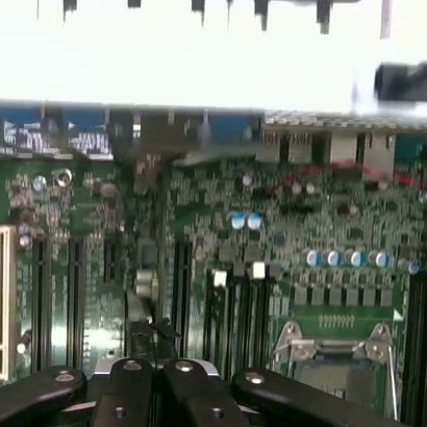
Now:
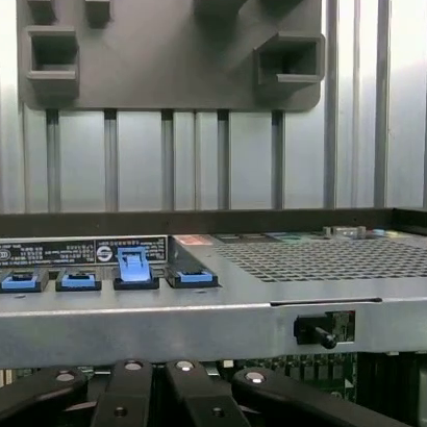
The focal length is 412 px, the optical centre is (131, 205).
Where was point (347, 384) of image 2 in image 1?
[396, 316]
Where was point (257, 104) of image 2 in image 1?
out of view
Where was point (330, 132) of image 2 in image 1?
[386, 28]
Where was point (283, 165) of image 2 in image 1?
hidden
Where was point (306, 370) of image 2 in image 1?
[349, 293]
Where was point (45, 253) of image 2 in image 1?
hidden
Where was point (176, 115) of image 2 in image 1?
[209, 0]
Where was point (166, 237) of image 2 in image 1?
hidden
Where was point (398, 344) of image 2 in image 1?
out of view
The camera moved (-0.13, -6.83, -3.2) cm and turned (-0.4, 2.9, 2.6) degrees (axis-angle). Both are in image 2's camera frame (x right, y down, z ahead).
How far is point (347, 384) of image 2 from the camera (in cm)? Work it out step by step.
Same point in image 1: (396, 316)
Lens distortion: small
Without the rotation = (396, 316) rotated by (0.4, -2.9, -2.6) degrees = (371, 298)
Parallax in y = 298 - 384 = -86 px
Pixels from centre = 298 - 205 = 93 px
Depth = (focal length * move down - pixels from centre * move ahead) / parallax = (412 * (-6.83) - 93 * (-3.2)) / (-86) = (-2813.96 - (-297.6)) / (-86) = -2516.36 / (-86) = 29.3 cm
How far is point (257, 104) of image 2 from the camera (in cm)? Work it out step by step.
Same point in image 1: out of view, so can't triangulate
Depth: about 28.8 cm
